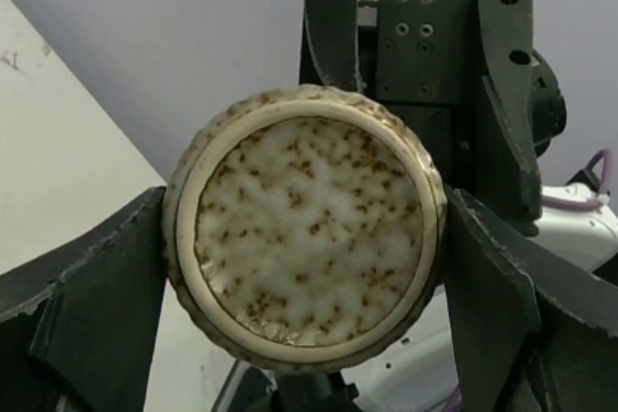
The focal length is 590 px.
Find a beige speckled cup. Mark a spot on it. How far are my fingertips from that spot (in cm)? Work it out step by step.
Where the fingertips would meet: at (304, 230), depth ≈ 14.8 cm
Beige speckled cup: at (304, 228), depth ≈ 13.1 cm
Ahead = object depth − fingertip depth = 13.1 − 14.8 = -1.7 cm
Right of the fingertips ≈ 0.1 cm
Down from the fingertips ≈ -0.3 cm
Total distance = √(ahead² + right² + down²) = √((-1.7)² + 0.1² + (-0.3)²) = 1.7 cm
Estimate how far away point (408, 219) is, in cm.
13.2
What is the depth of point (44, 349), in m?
0.081
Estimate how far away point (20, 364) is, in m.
0.075
